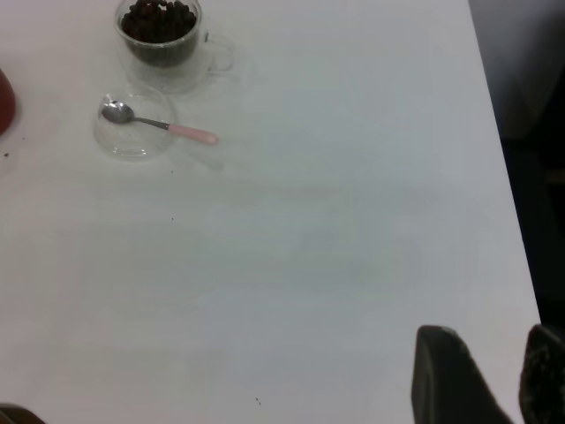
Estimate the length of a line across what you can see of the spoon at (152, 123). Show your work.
True size ≈ 12.3 cm
Edges: (102, 107), (213, 144)
Apparent size = sqrt((213 - 102)^2 + (144 - 107)^2) = 117 px
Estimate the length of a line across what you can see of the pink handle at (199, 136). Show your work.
True size ≈ 5.4 cm
Edges: (168, 128), (218, 141)
Apparent size = sqrt((218 - 168)^2 + (141 - 128)^2) = 52 px
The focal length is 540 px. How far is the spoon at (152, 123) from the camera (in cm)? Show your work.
Depth = focal length * true size / apparent size = 540 * 12.3 / 117 = 56.8 cm
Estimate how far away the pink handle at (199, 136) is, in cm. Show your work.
Depth = focal length * true size / apparent size = 540 * 5.4 / 52 = 56.1 cm
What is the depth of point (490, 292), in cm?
49.0
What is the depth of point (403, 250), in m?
0.507
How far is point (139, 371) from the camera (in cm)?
44.4
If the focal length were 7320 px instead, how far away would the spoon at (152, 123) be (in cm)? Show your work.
Depth = focal length * true size / apparent size = 7320 * 12.3 / 117 = 769.5 cm
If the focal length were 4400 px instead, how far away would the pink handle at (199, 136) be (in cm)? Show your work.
Depth = focal length * true size / apparent size = 4400 * 5.4 / 52 = 456.9 cm
